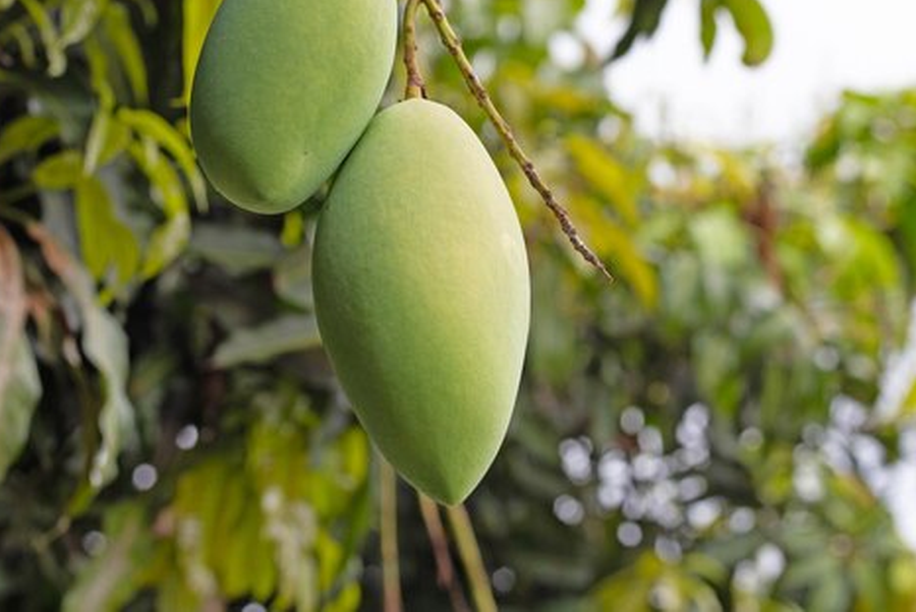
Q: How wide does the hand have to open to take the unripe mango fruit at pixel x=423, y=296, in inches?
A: 2.6 in
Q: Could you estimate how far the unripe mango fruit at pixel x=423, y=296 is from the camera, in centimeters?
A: 65.2 cm
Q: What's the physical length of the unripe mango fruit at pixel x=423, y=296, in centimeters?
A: 12.2 cm
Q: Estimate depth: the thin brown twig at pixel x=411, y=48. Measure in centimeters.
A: 71.5 cm
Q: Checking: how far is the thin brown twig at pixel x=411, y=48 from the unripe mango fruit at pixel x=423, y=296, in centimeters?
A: 10.2 cm
